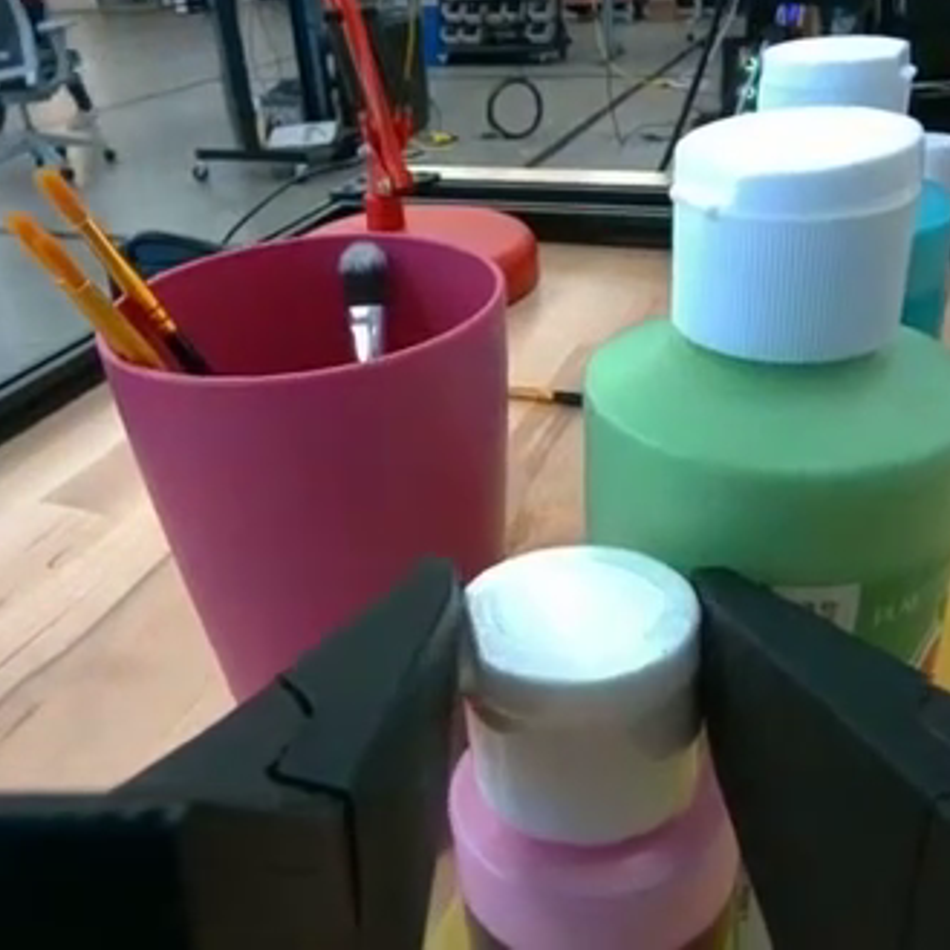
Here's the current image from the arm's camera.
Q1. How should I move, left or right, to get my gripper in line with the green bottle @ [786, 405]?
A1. right

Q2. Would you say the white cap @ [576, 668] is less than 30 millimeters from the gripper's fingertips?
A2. yes

